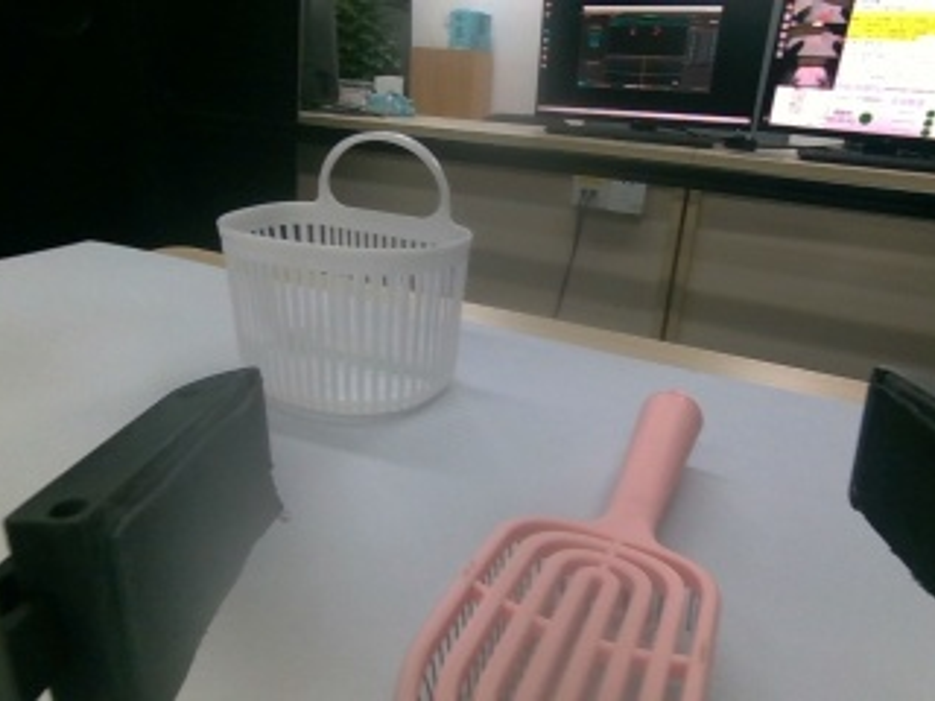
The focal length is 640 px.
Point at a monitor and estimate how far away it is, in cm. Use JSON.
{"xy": [650, 62], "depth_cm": 168.9}
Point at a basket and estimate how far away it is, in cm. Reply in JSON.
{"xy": [349, 276], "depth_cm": 30.3}
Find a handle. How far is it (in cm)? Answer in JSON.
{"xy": [670, 416], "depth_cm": 29.5}
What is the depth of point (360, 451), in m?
0.309
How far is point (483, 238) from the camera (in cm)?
163.9
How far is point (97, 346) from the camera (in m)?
0.405
